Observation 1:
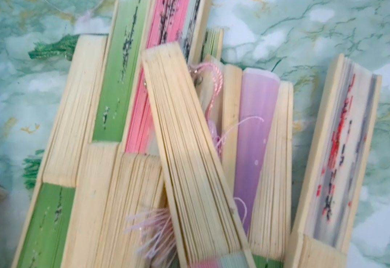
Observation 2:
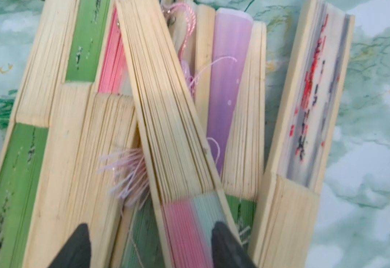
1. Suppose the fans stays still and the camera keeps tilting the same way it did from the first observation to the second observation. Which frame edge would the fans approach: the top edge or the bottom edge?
The top edge
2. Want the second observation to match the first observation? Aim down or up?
Up
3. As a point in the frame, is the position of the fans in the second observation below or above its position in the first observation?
Above
